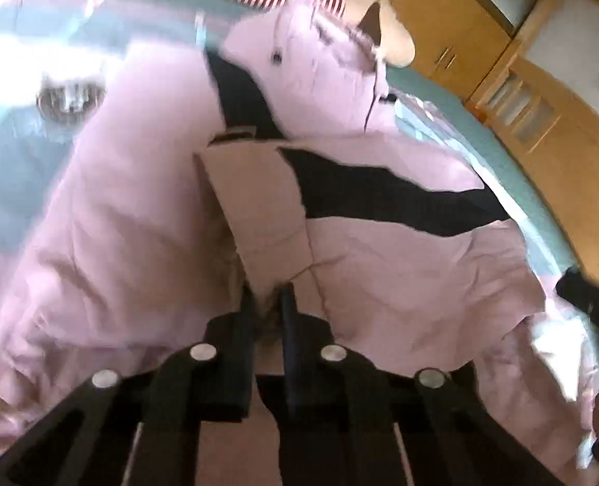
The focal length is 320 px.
For this image, determine the depth of pixel (506, 112). approx. 45.3 inches
So how far away from us is pixel (415, 44) in this picture? approx. 41.5 inches
If I'm looking through this camera, how far away is pixel (270, 218)? approx. 5.3 inches
Distance from pixel (506, 112) to pixel (270, 218)? approx. 59.8 inches
What's the distance to pixel (237, 389) from the camera position? approx. 2.7 inches
what is distance of pixel (469, 21) to the camera approx. 38.3 inches
Distance of pixel (400, 44) from the lens? approx. 31.6 inches
How far away from the viewer does pixel (163, 179) sit? approx. 5.9 inches
